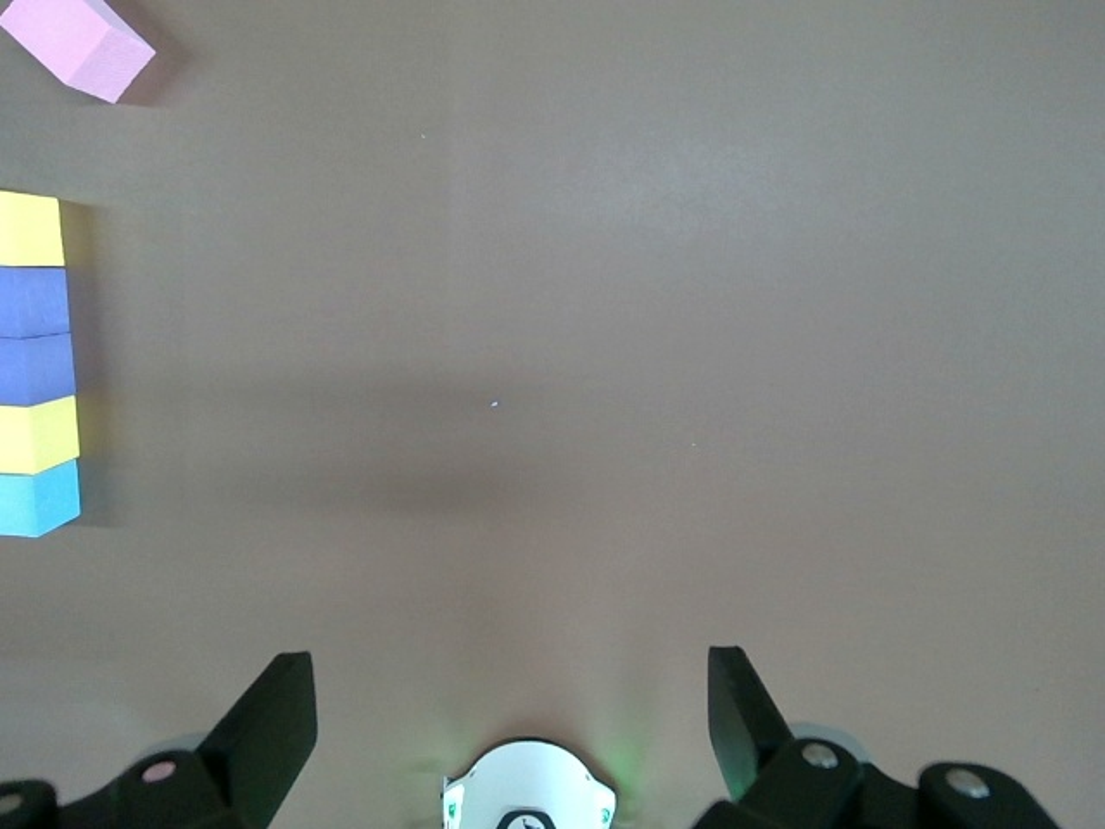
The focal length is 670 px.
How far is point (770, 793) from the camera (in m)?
0.10
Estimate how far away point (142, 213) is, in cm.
60.0
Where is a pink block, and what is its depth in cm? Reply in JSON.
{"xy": [82, 42], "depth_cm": 51.4}
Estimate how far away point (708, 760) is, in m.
0.73
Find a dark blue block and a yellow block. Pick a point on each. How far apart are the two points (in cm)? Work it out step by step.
Dark blue block: at (31, 292), depth ≈ 57.3 cm
Yellow block: at (37, 432), depth ≈ 59.3 cm
Offset in the image plane ≈ 12.2 cm
Depth offset = 59.3 − 57.3 = 2.0 cm
Total distance = √(offset in the image plane² + depth offset²) = √(12.2² + 2.0²) = 12.4 cm
